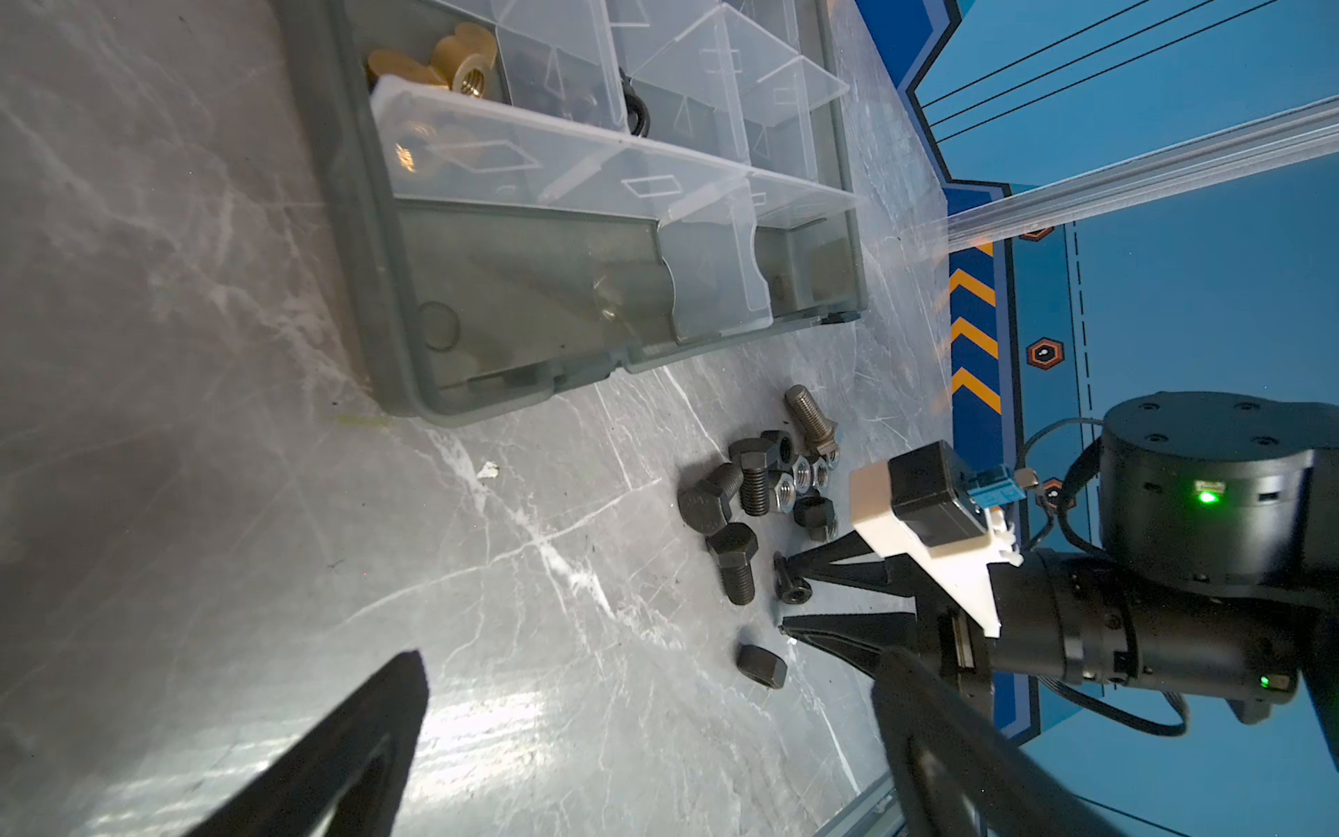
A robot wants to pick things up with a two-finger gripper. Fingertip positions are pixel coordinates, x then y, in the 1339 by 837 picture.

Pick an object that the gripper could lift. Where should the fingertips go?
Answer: [[672, 531], [715, 480]]

